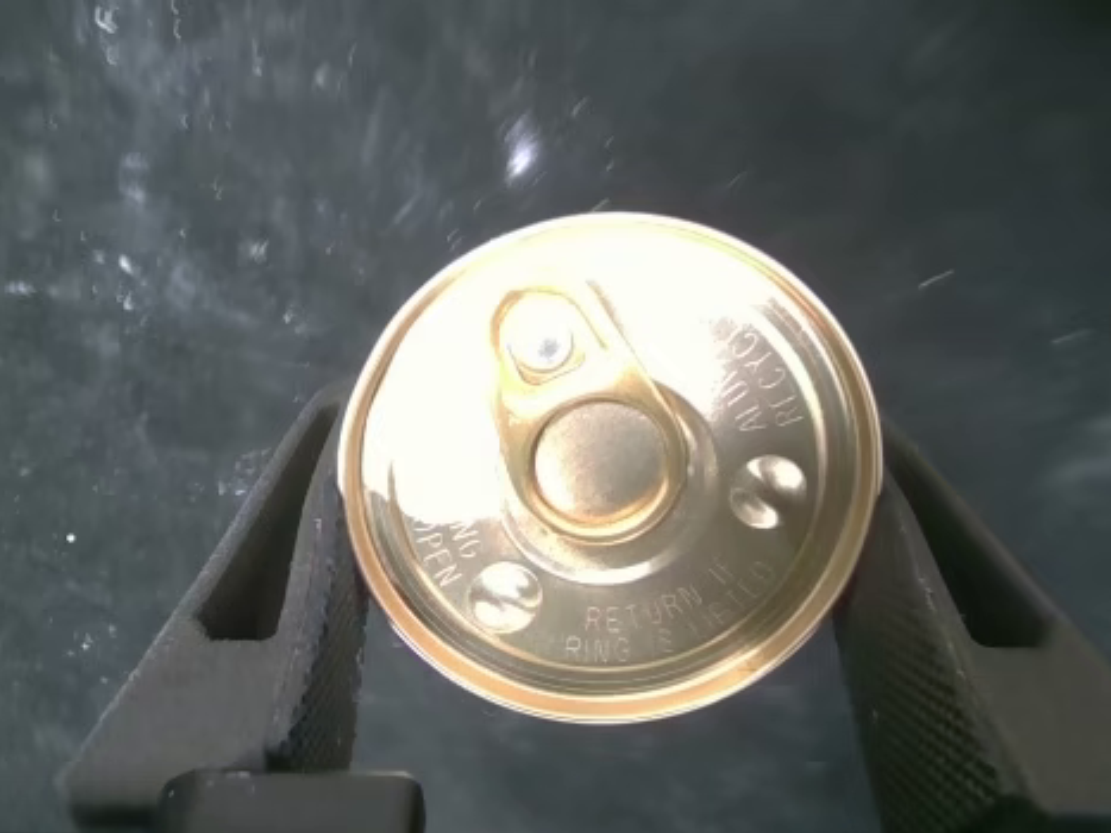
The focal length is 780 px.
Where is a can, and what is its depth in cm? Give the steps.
Pixel: (610, 453)
Edges: (373, 350), (843, 585)
Span in pixels = sqrt((843 - 373)^2 + (585 - 350)^2) = 525 px
Physical span: about 6.8 cm
Distance = focal length * physical span / span in pixels = 780 * 6.8 / 525 = 10.1 cm
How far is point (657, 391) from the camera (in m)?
0.097
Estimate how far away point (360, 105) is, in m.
0.135
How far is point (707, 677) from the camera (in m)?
0.101
